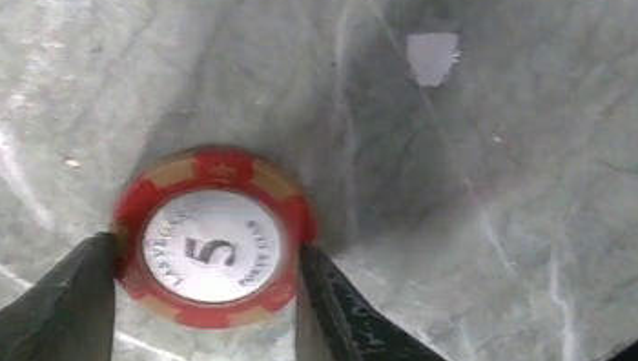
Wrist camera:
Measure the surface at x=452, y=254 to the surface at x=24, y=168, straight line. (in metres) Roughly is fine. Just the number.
0.08
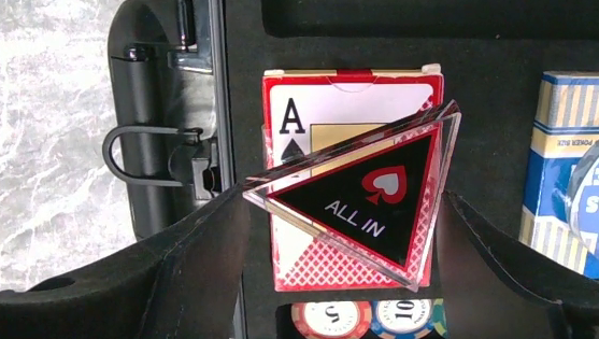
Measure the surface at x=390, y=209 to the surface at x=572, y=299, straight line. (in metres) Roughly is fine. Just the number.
0.09
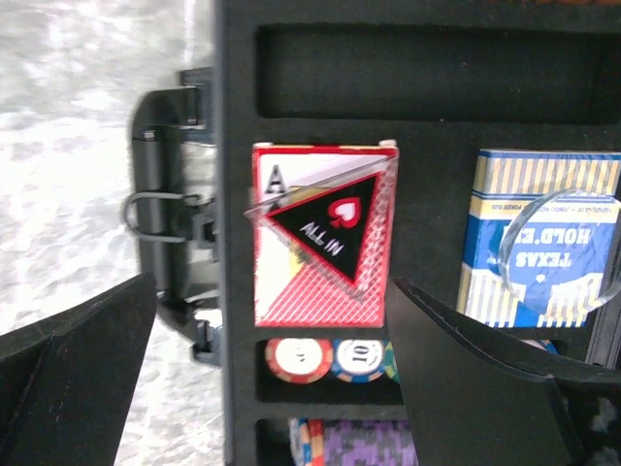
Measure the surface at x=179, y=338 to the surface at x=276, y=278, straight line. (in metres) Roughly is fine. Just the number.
0.12
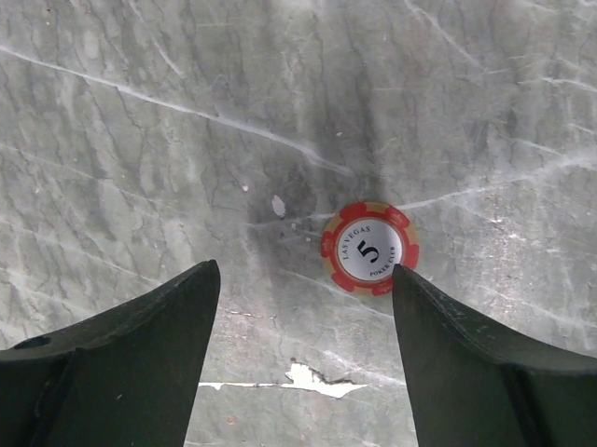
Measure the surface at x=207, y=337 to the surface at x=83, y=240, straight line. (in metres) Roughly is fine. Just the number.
0.09
